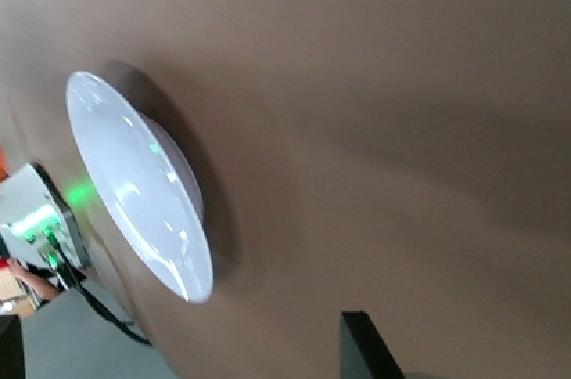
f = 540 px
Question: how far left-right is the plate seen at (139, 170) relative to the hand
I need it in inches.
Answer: 2.3 to the left

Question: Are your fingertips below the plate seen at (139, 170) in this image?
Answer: yes

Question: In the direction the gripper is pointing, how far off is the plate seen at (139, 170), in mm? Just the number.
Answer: 328

